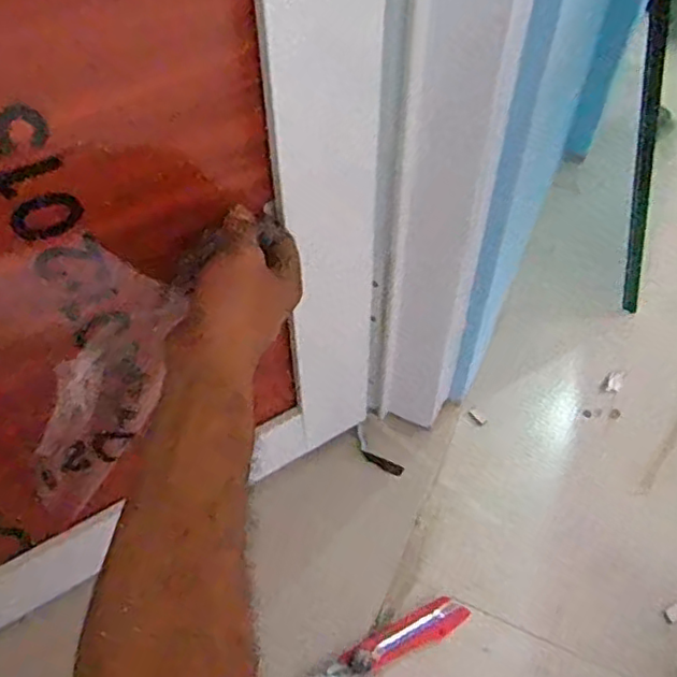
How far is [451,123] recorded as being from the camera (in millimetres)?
468

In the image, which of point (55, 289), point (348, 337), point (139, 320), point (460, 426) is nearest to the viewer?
point (55, 289)

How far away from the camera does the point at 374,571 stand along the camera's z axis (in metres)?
0.716

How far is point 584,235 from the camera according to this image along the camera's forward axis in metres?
1.058

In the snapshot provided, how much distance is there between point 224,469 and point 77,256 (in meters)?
0.169

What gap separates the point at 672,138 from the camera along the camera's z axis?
48.05 inches

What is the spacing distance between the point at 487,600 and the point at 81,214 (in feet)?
1.862

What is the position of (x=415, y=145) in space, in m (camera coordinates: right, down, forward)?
(0.058, -0.144, 0.492)

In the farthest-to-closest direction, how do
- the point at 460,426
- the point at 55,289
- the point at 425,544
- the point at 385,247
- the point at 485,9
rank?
the point at 460,426 → the point at 425,544 → the point at 385,247 → the point at 55,289 → the point at 485,9

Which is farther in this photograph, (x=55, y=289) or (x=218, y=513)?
(x=55, y=289)

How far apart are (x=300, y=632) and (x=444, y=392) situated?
1.004ft

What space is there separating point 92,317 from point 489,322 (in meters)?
0.574

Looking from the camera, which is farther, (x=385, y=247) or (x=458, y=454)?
(x=458, y=454)

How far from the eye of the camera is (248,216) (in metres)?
0.479

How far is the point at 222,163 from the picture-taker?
444 mm

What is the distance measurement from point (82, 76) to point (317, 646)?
543mm

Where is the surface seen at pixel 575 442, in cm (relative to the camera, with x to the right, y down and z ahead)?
(30.9, 13.5, 84.6)

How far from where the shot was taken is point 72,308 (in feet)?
1.520

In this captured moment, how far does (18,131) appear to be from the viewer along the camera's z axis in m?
0.365

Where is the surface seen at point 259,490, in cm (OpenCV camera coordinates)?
(-8.5, 16.8, 75.6)

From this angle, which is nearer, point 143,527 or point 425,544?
point 143,527

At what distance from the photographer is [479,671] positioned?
2.208ft

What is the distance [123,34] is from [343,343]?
37.2 cm
